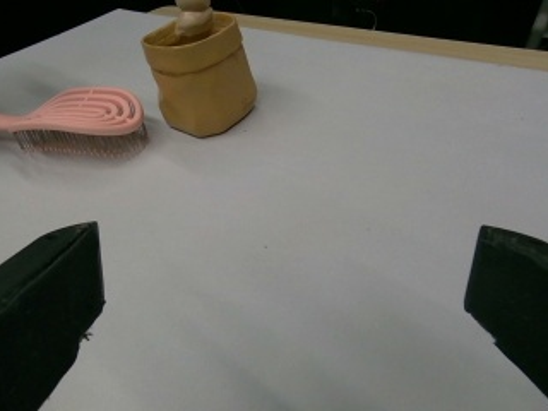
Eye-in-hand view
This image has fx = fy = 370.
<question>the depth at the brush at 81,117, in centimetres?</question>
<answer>29 cm</answer>
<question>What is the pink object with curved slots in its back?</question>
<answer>It is a hairbrush.</answer>
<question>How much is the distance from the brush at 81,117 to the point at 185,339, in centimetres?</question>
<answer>21 cm</answer>
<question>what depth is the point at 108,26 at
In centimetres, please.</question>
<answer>57 cm</answer>
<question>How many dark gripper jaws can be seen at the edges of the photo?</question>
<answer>There are two gripper jaws.</answer>
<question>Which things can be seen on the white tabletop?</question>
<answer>A pink hairbrush and a tan pouch-like container with a beige, rounded object in it</answer>
